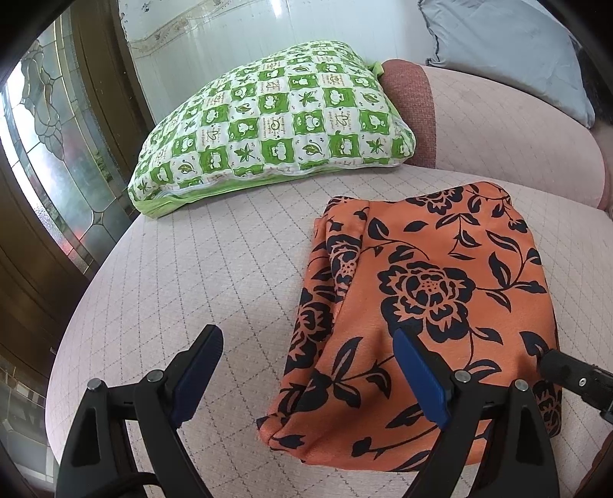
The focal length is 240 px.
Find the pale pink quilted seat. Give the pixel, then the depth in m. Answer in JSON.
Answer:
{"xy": [214, 268], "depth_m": 0.278}

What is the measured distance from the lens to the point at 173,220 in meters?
0.374

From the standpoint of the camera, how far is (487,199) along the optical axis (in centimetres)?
18.3

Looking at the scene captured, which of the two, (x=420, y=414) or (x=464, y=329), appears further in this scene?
(x=464, y=329)

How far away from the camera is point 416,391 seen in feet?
0.262

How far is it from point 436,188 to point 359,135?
5.97 inches

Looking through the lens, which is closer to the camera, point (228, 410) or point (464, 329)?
point (464, 329)

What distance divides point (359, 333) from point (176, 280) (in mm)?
246

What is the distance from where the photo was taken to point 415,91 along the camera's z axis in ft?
1.116

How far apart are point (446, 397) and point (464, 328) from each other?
0.292 ft

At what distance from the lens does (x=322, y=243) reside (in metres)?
0.217

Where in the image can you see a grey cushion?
(509, 45)

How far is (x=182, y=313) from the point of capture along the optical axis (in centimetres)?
23.8

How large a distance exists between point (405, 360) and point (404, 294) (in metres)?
0.061

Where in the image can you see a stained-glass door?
(45, 153)

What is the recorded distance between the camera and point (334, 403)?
106 mm

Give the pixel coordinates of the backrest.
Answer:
(517, 126)

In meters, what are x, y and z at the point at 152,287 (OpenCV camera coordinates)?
(-0.211, 0.035, 0.274)

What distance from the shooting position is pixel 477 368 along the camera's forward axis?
0.363 ft

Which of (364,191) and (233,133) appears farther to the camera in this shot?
(364,191)

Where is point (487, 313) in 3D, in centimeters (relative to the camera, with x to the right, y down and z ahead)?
(13.1, 3.6, 12.7)
